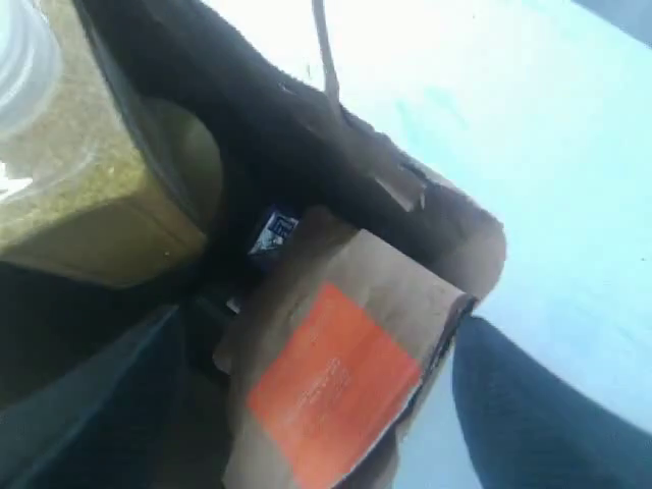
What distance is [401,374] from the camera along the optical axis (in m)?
0.182

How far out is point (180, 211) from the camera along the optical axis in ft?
0.622

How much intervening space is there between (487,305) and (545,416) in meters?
0.366

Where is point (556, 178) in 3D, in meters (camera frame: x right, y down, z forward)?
(0.205, -0.039, 0.449)

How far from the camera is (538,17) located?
48.0 centimetres

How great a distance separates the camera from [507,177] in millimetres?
448

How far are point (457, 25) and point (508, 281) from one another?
9.54 inches

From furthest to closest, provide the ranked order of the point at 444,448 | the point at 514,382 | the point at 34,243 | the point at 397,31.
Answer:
the point at 397,31 → the point at 444,448 → the point at 34,243 → the point at 514,382

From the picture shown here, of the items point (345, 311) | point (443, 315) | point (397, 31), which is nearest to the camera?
point (443, 315)

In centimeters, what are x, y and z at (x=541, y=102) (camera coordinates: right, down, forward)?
(19.8, -11.0, 46.3)

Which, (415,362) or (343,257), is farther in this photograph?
(343,257)

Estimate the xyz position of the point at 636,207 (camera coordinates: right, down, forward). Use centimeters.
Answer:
(27.3, -1.3, 44.5)

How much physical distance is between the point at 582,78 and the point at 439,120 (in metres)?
0.140

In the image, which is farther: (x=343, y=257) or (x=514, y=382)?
(x=343, y=257)

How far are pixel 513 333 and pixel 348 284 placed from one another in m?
0.256

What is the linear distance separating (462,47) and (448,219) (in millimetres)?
339

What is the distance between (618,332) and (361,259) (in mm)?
314

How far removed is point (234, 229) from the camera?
1.074 feet

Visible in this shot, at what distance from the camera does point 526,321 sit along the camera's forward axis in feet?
1.380

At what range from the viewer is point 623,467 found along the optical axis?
0.062 m

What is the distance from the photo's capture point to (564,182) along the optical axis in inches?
17.65

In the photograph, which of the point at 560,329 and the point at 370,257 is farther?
the point at 560,329

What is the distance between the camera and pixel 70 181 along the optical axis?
14.1 cm
